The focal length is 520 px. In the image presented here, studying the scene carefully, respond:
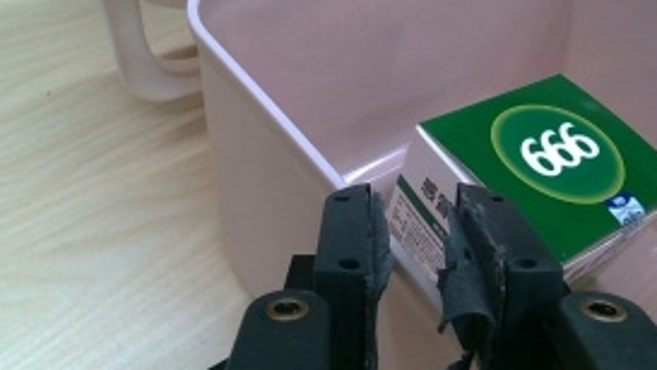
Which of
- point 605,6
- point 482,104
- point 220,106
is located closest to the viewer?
point 220,106

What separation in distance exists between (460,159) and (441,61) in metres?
0.08

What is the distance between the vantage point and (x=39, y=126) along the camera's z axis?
287 mm

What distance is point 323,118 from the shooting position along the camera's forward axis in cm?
24.2

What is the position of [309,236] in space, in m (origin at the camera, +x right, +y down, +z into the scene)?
(-0.005, 0.015, 0.147)

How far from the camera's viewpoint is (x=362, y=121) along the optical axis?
259 mm

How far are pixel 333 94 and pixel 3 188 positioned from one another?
164 mm

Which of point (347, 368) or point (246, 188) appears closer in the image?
point (347, 368)

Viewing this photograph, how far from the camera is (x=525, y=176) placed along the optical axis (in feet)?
0.65

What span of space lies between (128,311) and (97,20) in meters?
0.21

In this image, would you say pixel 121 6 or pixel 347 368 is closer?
pixel 347 368

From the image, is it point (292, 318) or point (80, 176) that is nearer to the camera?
point (292, 318)

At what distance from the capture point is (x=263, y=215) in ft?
0.57

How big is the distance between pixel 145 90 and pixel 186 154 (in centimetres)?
3.8

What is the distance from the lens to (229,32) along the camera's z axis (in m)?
0.18

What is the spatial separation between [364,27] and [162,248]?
5.31 inches

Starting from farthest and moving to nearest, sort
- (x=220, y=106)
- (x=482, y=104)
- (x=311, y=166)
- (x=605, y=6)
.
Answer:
(x=605, y=6) > (x=482, y=104) > (x=220, y=106) > (x=311, y=166)

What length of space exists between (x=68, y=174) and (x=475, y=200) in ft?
0.76

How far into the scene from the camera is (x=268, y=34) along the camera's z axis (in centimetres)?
19.2

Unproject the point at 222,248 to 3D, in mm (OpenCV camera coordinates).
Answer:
(-49, 30, 250)

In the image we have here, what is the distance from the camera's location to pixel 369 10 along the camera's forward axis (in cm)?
21.5

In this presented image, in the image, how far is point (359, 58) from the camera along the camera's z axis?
0.23 m

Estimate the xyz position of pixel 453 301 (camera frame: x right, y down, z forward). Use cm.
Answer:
(2.0, 1.9, 8.2)
